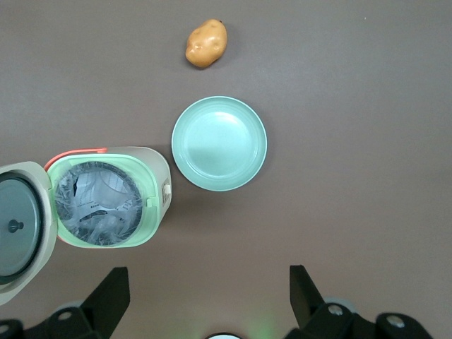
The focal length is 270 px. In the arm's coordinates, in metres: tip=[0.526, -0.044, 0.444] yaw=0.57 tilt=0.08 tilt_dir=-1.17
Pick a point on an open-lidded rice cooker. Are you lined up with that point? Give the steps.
Open-lidded rice cooker: pixel (109, 201)
Where the gripper would land: (228, 152)
Gap right in the image: about -0.194 m
Gap up in the image: about -0.055 m
Image right, in the arm's axes = (cos(yaw), sin(yaw)) = (cos(0.57), sin(0.57)) = (0.842, 0.540)
Image up, in the arm's axes = (-sin(yaw), cos(yaw)) = (-0.540, 0.842)
Move = gap right * image right + gap up * image up = -0.194 * (0.842, 0.540) + (-0.055) * (-0.540, 0.842) = (-0.134, -0.151) m
Target = tip + move = (0.526, -0.044) + (-0.134, -0.151) = (0.392, -0.195) m
Distance to move = sqrt((-0.134)^2 + (-0.151)^2) = 0.202 m
Lined up (within 0.02 m)? 0.202 >= 0.02, so no
